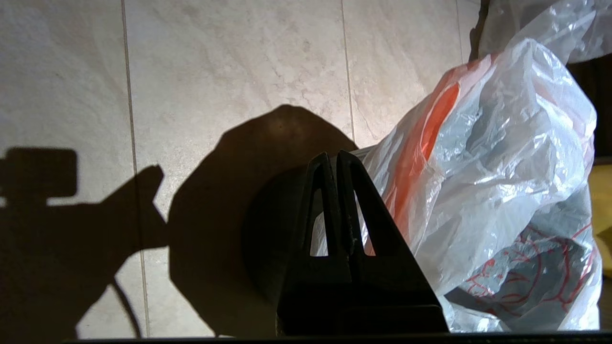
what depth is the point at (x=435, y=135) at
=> 5.9 in.
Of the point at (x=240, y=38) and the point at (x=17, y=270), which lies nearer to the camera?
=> The point at (x=17, y=270).
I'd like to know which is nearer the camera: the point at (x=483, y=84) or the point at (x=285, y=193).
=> The point at (x=483, y=84).
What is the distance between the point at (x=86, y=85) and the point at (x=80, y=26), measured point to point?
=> 2.5 in.
